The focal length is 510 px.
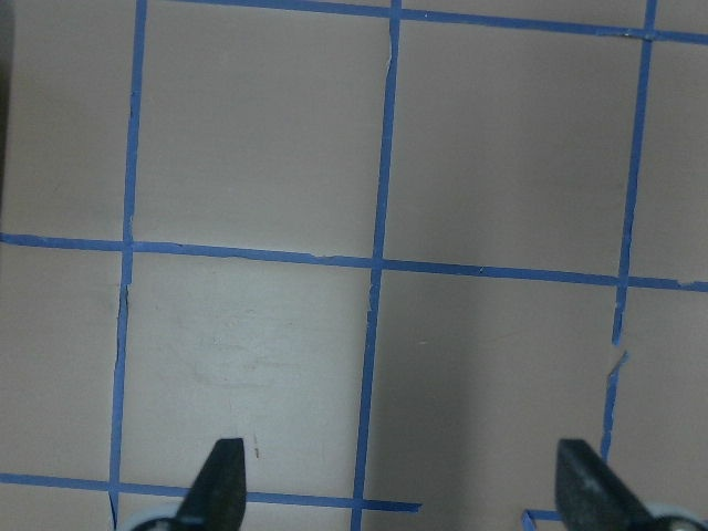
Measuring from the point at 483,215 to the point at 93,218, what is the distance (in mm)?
376

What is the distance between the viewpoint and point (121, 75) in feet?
1.592

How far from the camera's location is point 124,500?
50.4cm

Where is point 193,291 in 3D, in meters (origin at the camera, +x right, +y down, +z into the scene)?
(-0.161, 0.026, 0.496)

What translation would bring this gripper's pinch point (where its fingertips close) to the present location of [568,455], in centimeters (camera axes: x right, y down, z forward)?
(4.4, -0.7, -2.3)

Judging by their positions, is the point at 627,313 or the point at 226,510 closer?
the point at 226,510

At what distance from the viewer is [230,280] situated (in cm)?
49.6

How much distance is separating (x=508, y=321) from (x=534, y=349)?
0.038 m

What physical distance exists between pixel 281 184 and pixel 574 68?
30.3 centimetres

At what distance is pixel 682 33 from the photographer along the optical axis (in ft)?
1.610

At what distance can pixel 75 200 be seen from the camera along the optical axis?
490 millimetres

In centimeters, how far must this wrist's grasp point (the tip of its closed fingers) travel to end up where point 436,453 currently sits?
37.5

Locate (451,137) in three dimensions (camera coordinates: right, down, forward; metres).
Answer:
(0.090, -0.122, 0.493)

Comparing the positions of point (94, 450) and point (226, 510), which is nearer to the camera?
point (226, 510)

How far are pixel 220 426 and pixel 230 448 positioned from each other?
0.394 m

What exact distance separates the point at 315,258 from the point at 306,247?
0.014m

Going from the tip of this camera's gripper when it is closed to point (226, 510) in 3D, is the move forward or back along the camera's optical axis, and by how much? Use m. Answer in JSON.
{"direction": "back", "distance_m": 0.034}

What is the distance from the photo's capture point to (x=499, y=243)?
49.8 cm

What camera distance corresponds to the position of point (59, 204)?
49.0cm

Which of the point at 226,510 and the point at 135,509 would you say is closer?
the point at 226,510

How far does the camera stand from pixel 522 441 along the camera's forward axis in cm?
50.7

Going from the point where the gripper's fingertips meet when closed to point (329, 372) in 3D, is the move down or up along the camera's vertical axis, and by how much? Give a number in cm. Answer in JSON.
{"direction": "down", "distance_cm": 4.7}

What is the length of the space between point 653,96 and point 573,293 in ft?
0.673

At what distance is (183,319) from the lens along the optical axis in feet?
1.630

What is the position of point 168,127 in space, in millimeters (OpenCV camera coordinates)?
(-182, -131, 488)
